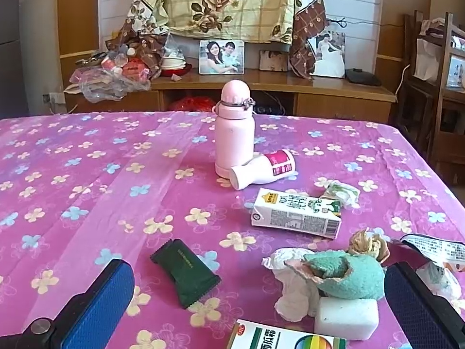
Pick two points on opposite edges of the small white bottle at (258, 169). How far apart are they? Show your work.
True size ≈ 11.5 cm
Opposite edges: (229, 177), (294, 161)
Apparent size = √((294 − 229)² + (177 − 161)²) = 67 px
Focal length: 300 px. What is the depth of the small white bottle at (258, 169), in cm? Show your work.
Depth = focal length × true size ÷ apparent size = 300 × 11.5 ÷ 67 = 51.5 cm
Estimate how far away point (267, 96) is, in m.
1.60
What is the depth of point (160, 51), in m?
1.45
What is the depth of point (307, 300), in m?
0.28
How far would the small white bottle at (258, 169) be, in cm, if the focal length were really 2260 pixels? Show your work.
Depth = focal length × true size ÷ apparent size = 2260 × 11.5 ÷ 67 = 387.9 cm
